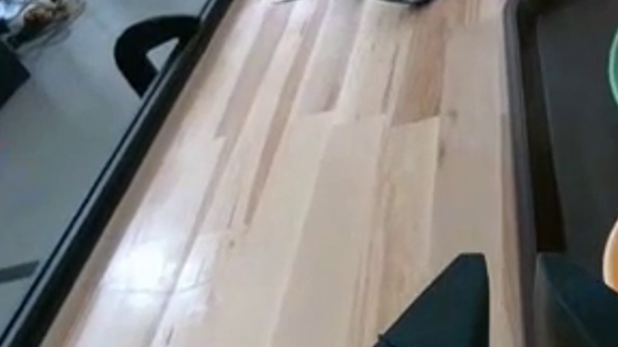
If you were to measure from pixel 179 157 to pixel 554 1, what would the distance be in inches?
13.29

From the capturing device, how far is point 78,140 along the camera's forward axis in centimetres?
333.0

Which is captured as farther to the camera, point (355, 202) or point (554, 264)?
point (355, 202)

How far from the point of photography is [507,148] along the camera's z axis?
0.43 m

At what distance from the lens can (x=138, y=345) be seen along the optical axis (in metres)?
0.46

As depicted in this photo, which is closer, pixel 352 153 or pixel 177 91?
pixel 352 153

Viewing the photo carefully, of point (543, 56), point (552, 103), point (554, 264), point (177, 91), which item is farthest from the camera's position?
point (177, 91)

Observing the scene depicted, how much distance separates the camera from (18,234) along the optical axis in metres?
2.90

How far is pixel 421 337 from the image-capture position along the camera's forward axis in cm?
7.6

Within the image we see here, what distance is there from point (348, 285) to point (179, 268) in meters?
0.14

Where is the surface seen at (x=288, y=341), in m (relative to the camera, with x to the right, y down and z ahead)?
(-0.010, 0.094, 0.397)

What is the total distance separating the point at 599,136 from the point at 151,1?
13.894 ft

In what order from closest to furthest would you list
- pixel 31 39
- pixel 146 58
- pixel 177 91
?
pixel 177 91 < pixel 146 58 < pixel 31 39

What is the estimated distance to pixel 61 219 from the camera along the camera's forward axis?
9.293 feet

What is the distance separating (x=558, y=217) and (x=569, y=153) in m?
0.05

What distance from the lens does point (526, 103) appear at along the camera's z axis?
1.381 feet

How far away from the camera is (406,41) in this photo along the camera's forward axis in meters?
0.59

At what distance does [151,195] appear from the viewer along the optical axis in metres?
0.59

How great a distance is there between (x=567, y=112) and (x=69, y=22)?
464.8cm

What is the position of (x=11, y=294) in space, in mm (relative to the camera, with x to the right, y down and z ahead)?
(-977, 409, 2593)

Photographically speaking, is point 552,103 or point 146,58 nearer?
point 552,103

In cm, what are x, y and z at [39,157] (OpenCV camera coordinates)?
(-115.5, -7.2, 336.5)

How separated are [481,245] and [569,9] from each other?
0.774 ft
